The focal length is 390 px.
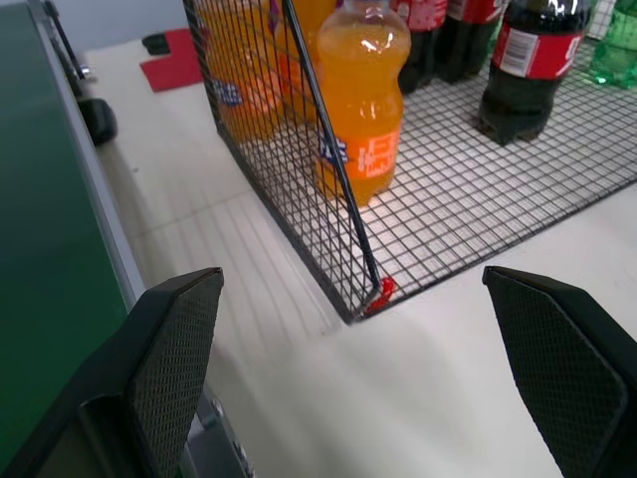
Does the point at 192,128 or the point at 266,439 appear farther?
the point at 192,128

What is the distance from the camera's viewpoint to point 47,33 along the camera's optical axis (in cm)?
40.6

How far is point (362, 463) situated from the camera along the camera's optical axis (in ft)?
0.611

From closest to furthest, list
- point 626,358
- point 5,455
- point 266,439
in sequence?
point 626,358 → point 5,455 → point 266,439

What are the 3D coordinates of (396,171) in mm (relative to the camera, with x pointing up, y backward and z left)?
(60, -334, -67)

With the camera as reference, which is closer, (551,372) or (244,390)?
(551,372)

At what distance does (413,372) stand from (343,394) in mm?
40

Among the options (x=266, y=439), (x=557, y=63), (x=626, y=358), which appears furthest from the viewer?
(x=557, y=63)

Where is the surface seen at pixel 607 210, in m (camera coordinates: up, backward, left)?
(0.024, -0.291, -0.218)

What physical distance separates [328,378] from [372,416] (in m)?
0.031

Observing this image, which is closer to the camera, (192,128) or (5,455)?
(5,455)

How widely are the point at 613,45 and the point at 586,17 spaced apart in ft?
0.487

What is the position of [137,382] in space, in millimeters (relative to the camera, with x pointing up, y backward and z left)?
(-22, -59, 28)

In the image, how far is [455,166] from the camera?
334mm

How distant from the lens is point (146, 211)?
0.316m

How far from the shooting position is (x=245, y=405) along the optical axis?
0.208m

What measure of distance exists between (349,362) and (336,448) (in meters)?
0.046

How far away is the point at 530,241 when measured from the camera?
0.897 ft

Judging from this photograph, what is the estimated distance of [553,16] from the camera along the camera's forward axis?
0.902 feet

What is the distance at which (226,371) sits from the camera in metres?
0.222

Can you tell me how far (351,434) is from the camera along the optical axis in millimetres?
195

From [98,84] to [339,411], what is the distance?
466 mm

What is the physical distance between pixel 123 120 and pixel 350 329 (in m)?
0.332
